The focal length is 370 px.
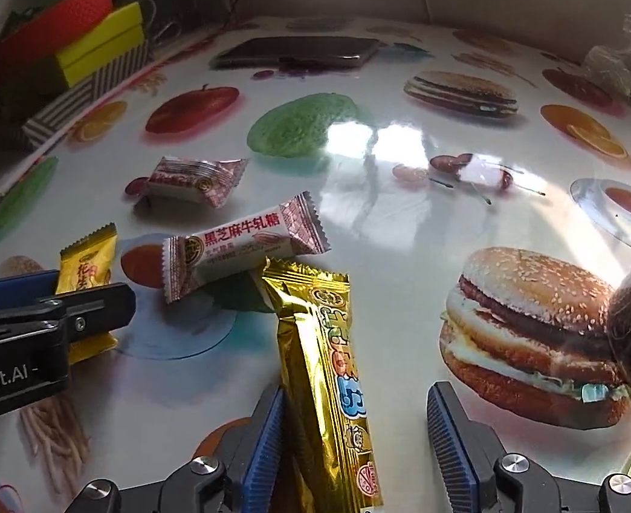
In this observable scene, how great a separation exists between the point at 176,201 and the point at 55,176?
0.534ft

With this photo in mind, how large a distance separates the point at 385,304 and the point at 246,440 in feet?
0.269

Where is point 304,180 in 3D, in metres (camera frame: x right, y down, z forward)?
(-0.006, -0.042, 0.204)

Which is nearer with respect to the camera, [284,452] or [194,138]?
[284,452]

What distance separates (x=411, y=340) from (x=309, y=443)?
0.059 metres

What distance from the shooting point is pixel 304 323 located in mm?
112

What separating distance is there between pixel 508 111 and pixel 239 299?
24.0 centimetres

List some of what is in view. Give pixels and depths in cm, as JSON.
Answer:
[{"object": "gold bar", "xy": [338, 429], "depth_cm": 9.6}]

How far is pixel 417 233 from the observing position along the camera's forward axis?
170 mm

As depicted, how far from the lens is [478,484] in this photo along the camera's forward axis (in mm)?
62

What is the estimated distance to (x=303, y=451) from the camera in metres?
0.098

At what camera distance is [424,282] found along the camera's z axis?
0.152 metres

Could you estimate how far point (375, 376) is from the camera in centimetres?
12.8

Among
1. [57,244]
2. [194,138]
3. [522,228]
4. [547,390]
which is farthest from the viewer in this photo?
[194,138]

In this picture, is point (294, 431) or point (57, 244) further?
point (57, 244)

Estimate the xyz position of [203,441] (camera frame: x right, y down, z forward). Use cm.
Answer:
(-4.2, 6.5, 11.9)

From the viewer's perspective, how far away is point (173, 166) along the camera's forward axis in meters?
0.202

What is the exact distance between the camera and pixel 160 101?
12.51 inches
